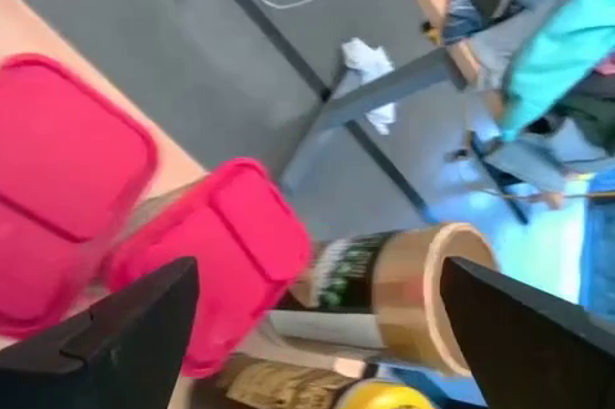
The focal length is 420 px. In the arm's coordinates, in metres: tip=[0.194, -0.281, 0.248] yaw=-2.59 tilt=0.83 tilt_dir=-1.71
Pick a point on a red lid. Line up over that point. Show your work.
Red lid: pixel (4, 202)
Going straight down, the gripper lands at: (261, 280)
Offset right in the picture ≈ -0.071 m
Offset up in the picture ≈ 0.016 m
Picture right, in the arm's axes = (cos(yaw), sin(yaw)) = (cos(-2.59), sin(-2.59)) = (-0.852, -0.524)
Picture up, in the arm's axes = (-sin(yaw), cos(yaw)) = (0.524, -0.852)
Move = offset right * picture right + offset up * picture up = -0.071 * (-0.852, -0.524) + 0.016 * (0.524, -0.852) = (0.069, 0.024) m
Goal = tip + move = (0.194, -0.281) + (0.069, 0.024) = (0.263, -0.257) m
Distance to move = sqrt(0.069^2 + 0.024^2) = 0.073 m
Already lined up (within 0.02 m)? 0.073 >= 0.02, so no
